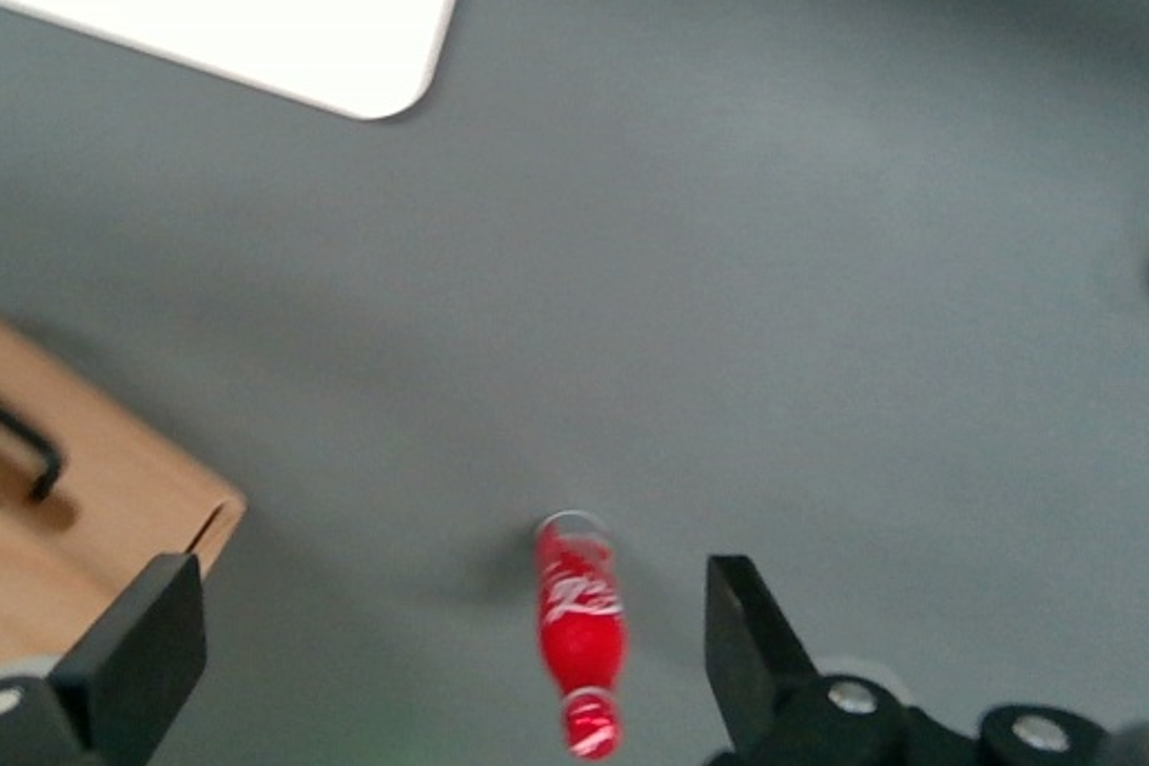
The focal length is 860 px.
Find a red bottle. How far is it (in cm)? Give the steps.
Location: (580, 600)
Edge pixels: (539, 636), (624, 634)
Size in pixels = sqrt((624 - 539)^2 + (636 - 634)^2) = 85 px
Physical size: about 5.0 cm
Depth = focal length * physical size / size in pixels = 860 * 5.0 / 85 = 50.6 cm
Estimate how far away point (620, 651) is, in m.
0.50
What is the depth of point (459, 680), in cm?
64.1
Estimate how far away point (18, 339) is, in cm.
57.6
